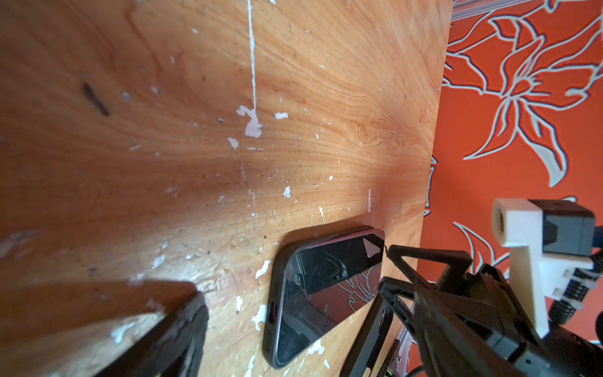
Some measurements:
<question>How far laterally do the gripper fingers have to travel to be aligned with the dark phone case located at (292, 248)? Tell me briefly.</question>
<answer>About 0.8 cm left, I think.</answer>
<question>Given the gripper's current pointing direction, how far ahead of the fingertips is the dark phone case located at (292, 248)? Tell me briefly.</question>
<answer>Still 4.1 cm.</answer>
